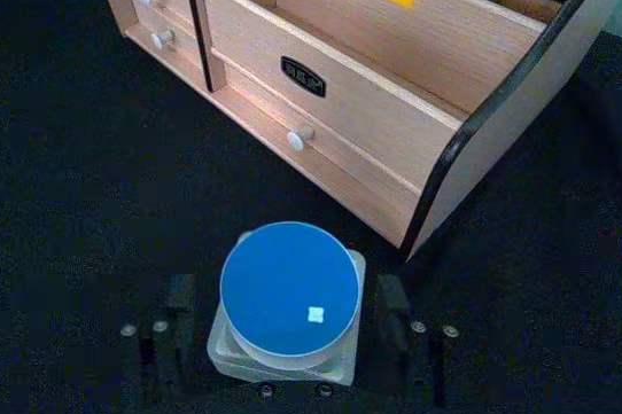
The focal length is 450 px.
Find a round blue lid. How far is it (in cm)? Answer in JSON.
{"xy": [289, 289], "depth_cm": 16.4}
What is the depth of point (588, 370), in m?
0.20
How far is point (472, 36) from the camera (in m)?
0.21
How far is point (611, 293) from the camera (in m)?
0.21
